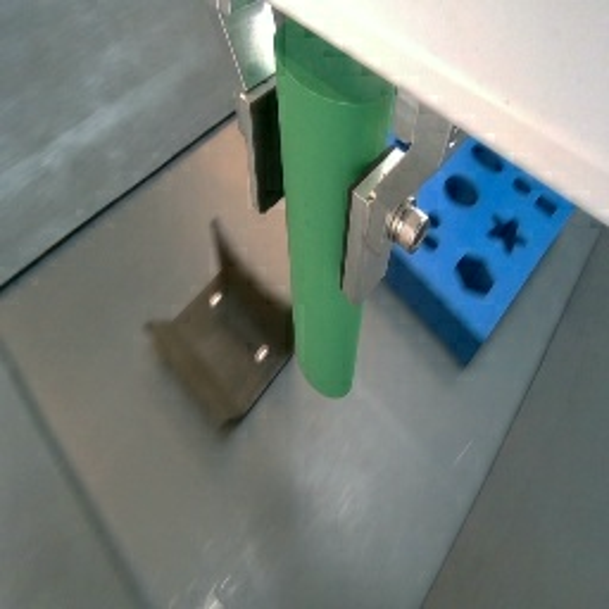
How far does the camera sit from the surface at 496,510, in mm? Format: JSON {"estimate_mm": 336}
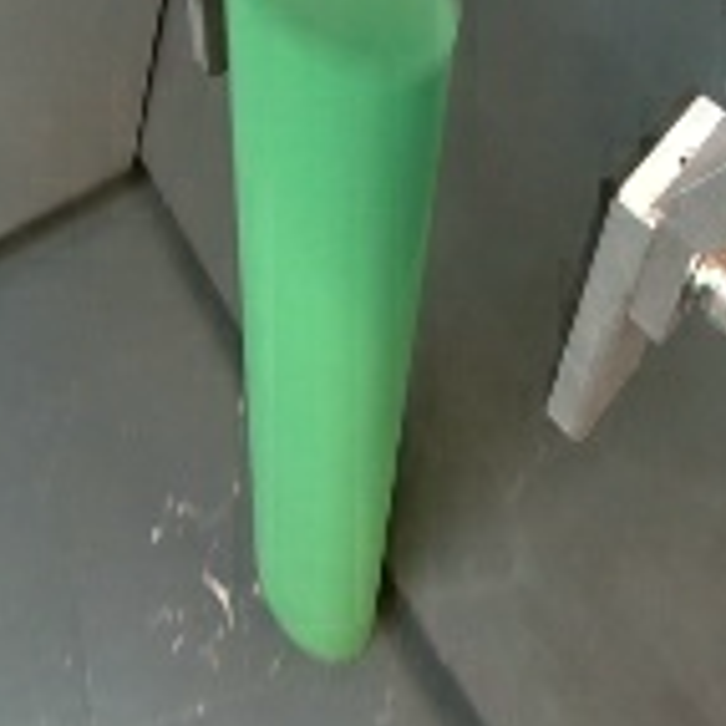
How far does the camera sit from the surface at 347,439, in mm? Format: JSON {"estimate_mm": 164}
